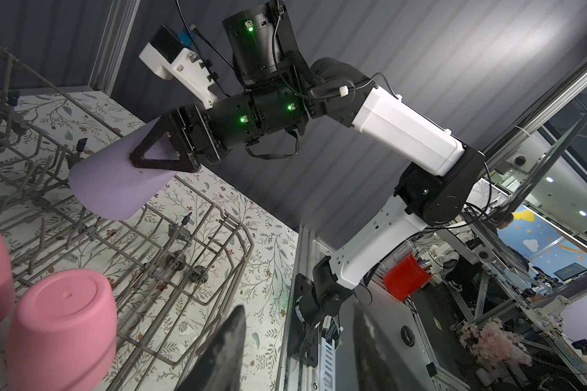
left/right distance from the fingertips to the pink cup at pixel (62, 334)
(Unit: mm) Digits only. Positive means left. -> +189
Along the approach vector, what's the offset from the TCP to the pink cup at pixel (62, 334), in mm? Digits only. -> 57
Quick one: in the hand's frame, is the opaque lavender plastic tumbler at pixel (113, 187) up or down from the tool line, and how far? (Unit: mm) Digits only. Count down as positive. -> +43
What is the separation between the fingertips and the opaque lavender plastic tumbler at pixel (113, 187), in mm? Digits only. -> 299
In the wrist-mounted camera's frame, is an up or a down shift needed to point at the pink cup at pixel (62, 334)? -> down
